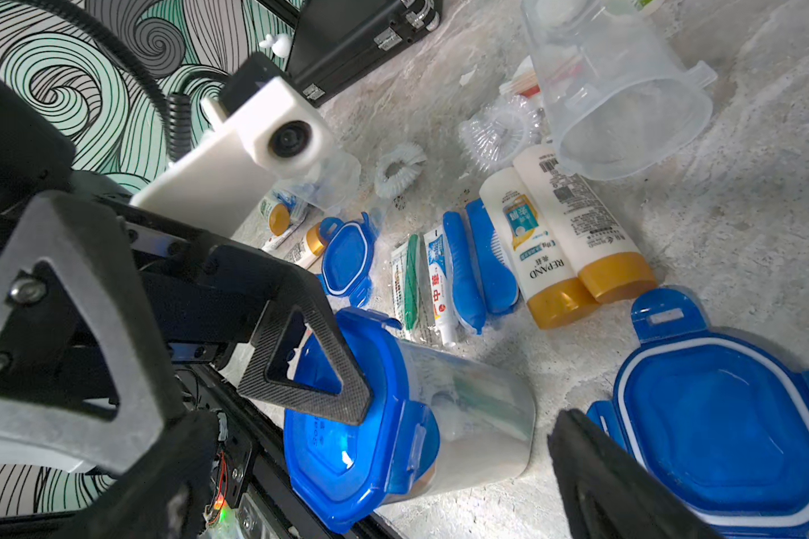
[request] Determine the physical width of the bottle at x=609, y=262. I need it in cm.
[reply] About 4.0 cm, judging by the image.
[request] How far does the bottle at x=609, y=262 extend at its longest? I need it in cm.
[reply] I make the bottle at x=609, y=262 about 12.2 cm.
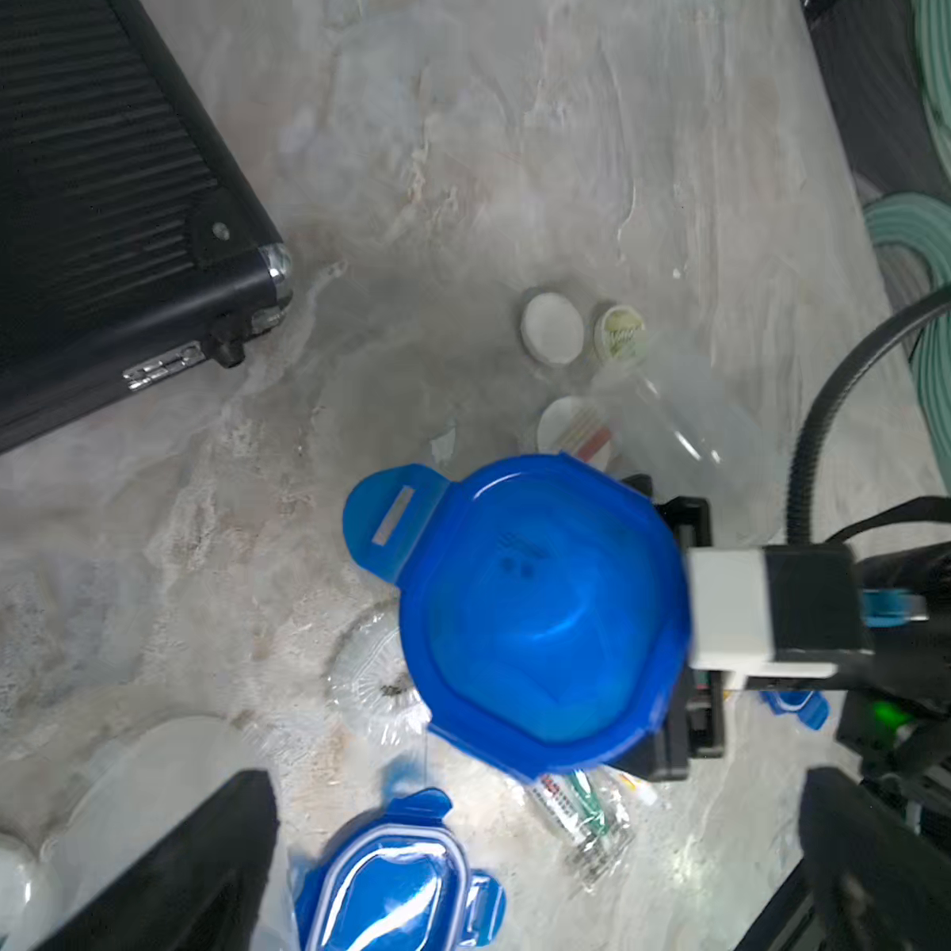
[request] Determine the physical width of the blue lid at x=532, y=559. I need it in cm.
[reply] About 8.7 cm, judging by the image.
